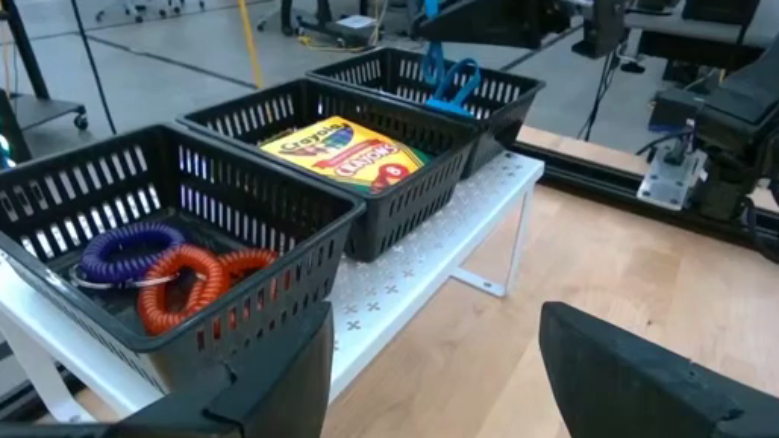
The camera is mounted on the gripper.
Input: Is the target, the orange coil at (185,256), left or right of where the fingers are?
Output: left
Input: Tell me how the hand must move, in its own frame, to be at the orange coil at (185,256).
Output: Left: 11.3 cm / down: 3.9 cm / forward: 12.6 cm
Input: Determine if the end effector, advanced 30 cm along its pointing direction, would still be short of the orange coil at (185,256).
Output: No
